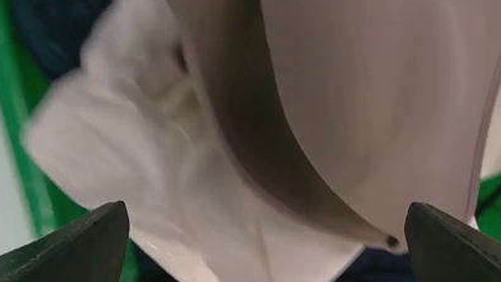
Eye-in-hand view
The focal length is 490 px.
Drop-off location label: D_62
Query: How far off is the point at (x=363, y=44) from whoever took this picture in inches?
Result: 7.2
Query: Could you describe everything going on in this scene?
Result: A close, somewhat blurry view shows a smooth greyish-beige sheet of material hanging or folded in front of crumpled white fabric-like material. Bright green surfaces and some dark material show around and behind them. Two dark gripper fingertips poke in at the lower left and lower right corners.
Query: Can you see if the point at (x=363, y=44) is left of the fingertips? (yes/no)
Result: no
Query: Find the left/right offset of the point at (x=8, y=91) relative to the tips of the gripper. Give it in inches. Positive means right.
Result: -3.9
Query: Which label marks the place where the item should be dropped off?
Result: D_62
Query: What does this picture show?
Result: It shows a gripper's dark fingertips close to a folded greyish-beige sheet and crumpled white material, with green and dark areas around them.
